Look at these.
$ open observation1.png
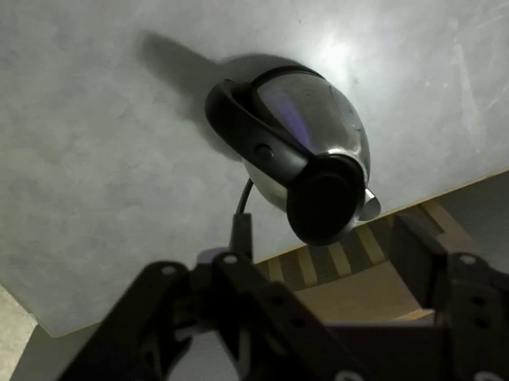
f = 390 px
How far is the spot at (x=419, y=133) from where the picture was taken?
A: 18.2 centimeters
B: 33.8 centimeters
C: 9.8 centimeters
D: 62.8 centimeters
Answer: D
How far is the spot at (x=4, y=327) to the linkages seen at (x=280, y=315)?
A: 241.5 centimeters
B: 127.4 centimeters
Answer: A
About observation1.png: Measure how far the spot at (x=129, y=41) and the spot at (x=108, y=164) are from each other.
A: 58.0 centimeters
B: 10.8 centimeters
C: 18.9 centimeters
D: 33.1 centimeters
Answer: C
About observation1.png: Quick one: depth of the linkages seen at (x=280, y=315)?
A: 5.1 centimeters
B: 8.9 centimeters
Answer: B
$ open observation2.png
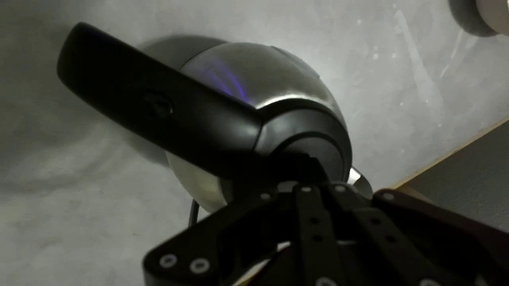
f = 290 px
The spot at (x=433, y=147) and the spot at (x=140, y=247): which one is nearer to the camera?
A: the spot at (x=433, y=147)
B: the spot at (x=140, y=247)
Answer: B
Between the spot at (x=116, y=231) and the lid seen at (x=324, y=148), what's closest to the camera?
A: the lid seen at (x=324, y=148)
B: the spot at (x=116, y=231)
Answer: A
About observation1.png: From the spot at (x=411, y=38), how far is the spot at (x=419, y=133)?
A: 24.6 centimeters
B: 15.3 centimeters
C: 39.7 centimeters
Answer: B
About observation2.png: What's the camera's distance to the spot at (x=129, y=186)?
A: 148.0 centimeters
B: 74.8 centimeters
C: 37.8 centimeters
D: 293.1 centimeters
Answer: C
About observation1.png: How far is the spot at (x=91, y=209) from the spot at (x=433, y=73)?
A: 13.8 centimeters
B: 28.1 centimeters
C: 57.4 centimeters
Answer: C
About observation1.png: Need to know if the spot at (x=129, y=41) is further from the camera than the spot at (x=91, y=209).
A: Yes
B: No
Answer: B
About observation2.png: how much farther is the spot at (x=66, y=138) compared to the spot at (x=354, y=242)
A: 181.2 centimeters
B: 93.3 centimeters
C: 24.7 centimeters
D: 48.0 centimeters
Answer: C
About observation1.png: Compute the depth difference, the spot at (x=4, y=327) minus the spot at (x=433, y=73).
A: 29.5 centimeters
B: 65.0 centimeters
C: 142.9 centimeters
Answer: C
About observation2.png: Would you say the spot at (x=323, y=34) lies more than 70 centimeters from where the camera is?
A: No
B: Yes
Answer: A
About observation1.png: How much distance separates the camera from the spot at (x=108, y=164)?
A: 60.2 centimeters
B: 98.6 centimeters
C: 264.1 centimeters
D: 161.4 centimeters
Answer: A
